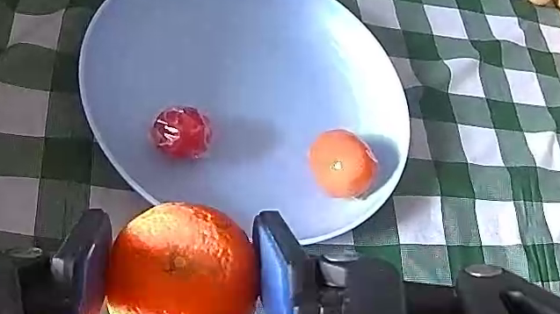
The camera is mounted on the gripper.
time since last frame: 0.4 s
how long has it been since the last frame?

it's been 0.4 s since the last frame.

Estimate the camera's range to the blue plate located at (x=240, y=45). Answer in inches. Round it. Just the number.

16

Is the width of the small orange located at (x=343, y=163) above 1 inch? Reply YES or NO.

YES

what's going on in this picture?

a gripper is at the edge of a pale blue plate with a couple of small round things on it, set on a green and white checked cloth.

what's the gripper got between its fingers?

an orange

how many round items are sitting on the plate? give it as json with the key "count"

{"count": 2}

